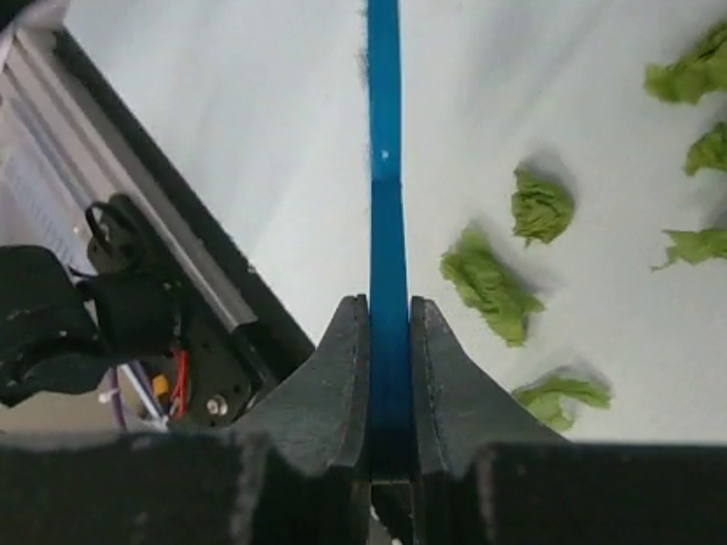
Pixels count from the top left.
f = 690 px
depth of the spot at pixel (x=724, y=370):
286 mm
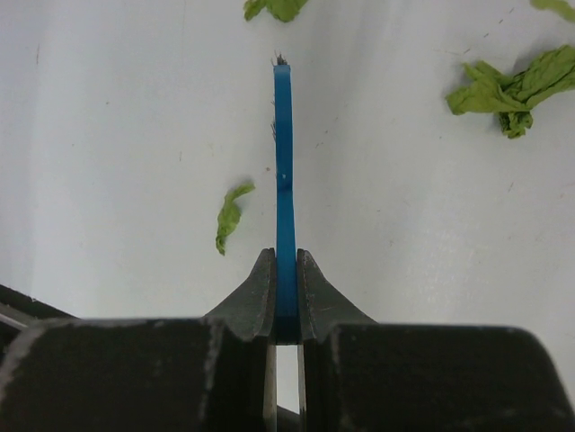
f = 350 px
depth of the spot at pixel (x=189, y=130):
387 mm
